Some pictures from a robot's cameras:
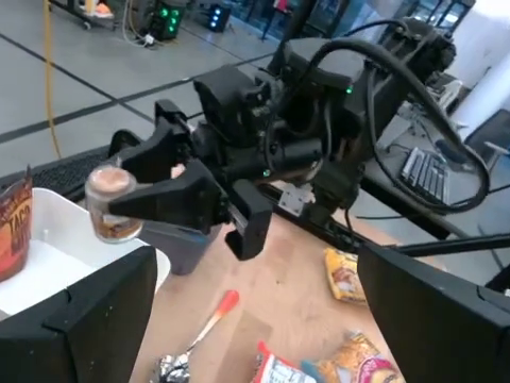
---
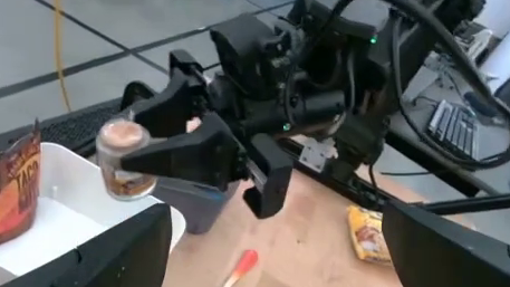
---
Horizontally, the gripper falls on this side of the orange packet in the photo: right
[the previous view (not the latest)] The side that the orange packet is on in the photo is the left.
